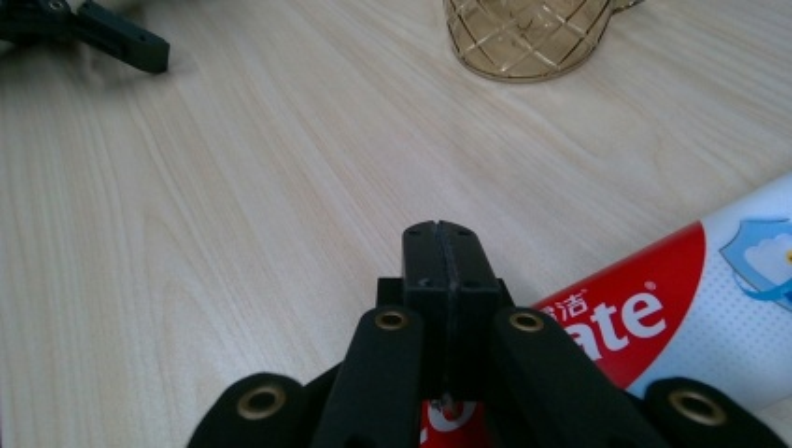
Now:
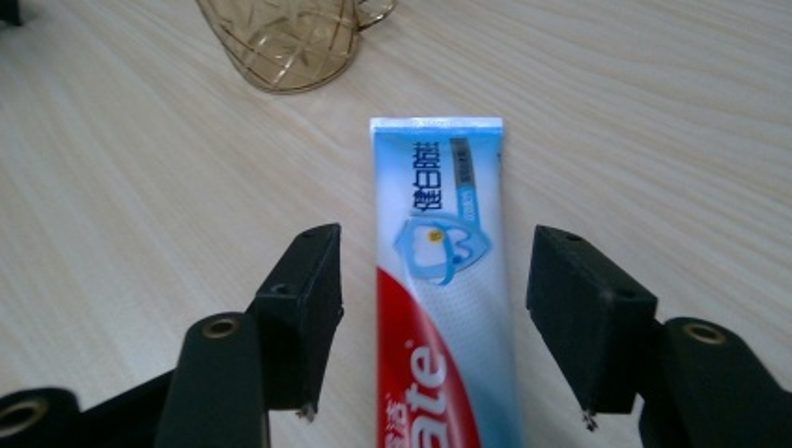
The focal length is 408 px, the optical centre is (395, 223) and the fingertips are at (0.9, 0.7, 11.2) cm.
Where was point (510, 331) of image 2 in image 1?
out of view
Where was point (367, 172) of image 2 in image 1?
[628, 190]
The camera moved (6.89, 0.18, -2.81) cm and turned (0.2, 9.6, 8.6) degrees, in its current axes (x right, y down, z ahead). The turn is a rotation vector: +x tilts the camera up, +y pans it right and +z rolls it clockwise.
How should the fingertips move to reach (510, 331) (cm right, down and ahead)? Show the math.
In image 1: out of view, so can't triangulate
Estimated depth ≈ 13.0 cm
Right of the camera = (x - centre x) · depth / focal length = (510 - 395) · 13.0 / 408 = 3.7 cm
Down from the camera = (y - centre y) · depth / focal length = (331 - 223) · 13.0 / 408 = 3.4 cm
Offset = (right, down, depth) - fingertips = (3.7, 3.4, 13.0) - (0.9, 0.7, 11.2) = (2.8, 2.7, 1.8) cm
Between the fingers? no
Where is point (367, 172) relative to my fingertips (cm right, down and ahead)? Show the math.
In image 1: (628, 190)
Lens distortion: small
Corrected for the turn = (628, 190) rotated by (-0.2, -9.6, -8.6) degrees = (538, 167)
Shift in x = 538 - 367 = 171 px
Pixels from centre = 538 - 395 = 143 px
Depth = (focal length · move right - pixels from centre · move ahead) / shift = (408 · 6.89 - 143 · (-2.81)) / 171 = (2811.12 - (-401.83)) / 171 = 3212.95 / 171 = 18.8 cm
Right of the camera = (x - centre x) · depth / focal length = (367 - 395) · 18.8 / 408 = -1.3 cm
Down from the camera = (y - centre y) · depth / focal length = (172 - 223) · 18.8 / 408 = -2.4 cm
Offset = (right, down, depth) - fingertips = (-1.3, -2.4, 18.8) - (0.9, 0.7, 11.2) = (-2.2, -3.1, 7.6) cm
Between the fingers? no
